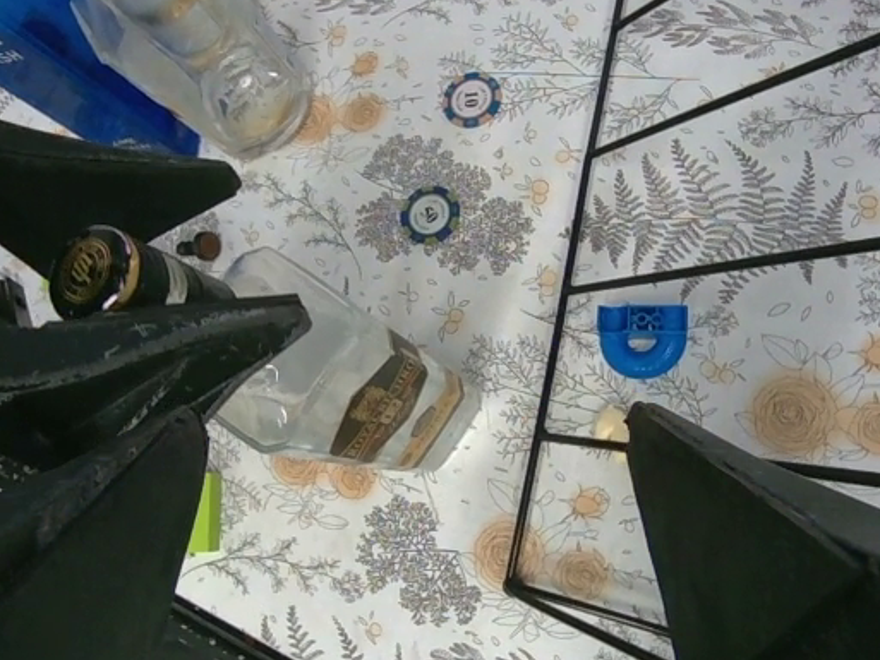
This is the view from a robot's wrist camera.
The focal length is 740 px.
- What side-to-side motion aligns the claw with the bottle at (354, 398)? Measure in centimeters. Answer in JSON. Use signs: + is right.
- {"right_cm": -2.4}
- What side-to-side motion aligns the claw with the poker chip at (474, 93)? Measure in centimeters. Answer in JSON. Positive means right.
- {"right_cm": 3.7}
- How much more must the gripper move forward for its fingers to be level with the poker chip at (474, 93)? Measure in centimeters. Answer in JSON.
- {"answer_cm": 35.5}
